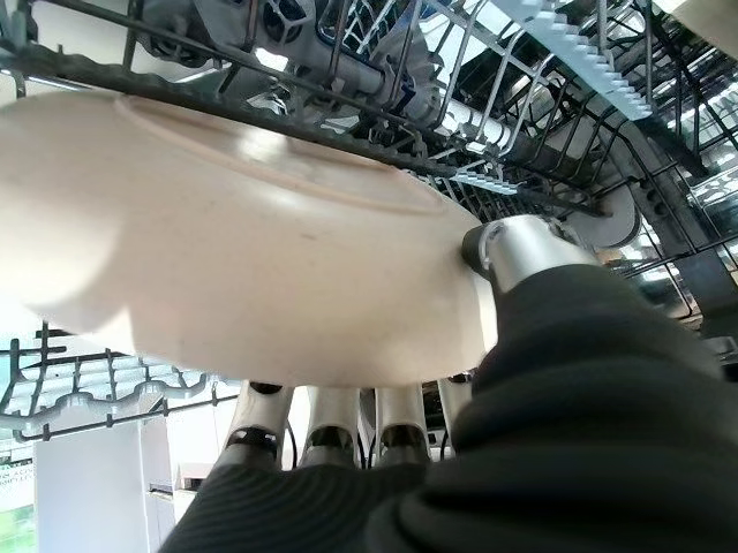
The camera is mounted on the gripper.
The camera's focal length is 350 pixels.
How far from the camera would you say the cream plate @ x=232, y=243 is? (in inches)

I'd estimate 3.0 inches.

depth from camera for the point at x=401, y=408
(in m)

Maybe 0.096 meters.

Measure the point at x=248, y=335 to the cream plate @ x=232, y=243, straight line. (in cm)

Looks like 2.1 centimeters.

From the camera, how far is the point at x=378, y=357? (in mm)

89 millimeters.

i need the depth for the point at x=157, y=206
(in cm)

It's 7.5 centimeters away.

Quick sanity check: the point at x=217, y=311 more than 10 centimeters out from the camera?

no

